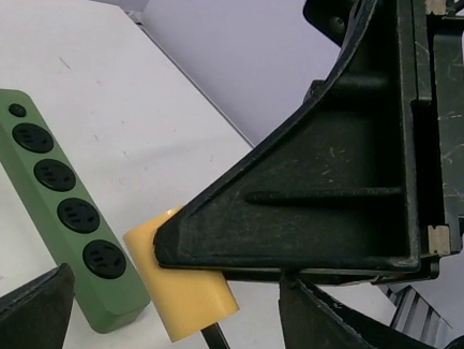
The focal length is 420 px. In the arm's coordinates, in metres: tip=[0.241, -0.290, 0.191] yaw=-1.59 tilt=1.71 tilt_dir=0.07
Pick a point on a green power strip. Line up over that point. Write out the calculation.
Green power strip: at (110, 293)
Spot straight below the gripper: (174, 279)
Offset right in the picture: about 0.024 m (measured in the arm's xy plane; from this camera angle, the point appears left of the landing spot)
Offset up in the picture: about 0.105 m (measured in the arm's xy plane; from this camera angle, the point appears below the landing spot)
Picture right, in the arm's axes = (cos(yaw), sin(yaw)) = (cos(-1.59), sin(-1.59)) = (-0.019, -1.000)
Picture up, in the arm's axes = (-sin(yaw), cos(yaw)) = (1.000, -0.019)
Move = offset right * picture right + offset up * picture up = 0.024 * (-0.019, -1.000) + 0.105 * (1.000, -0.019) = (0.105, -0.026) m
Goal = tip + move = (0.241, -0.290) + (0.105, -0.026) = (0.346, -0.316) m
Length of the move = sqrt(0.105^2 + (-0.026)^2) = 0.108 m
Already lined up (within 0.02 m)? 0.108 >= 0.02, so no
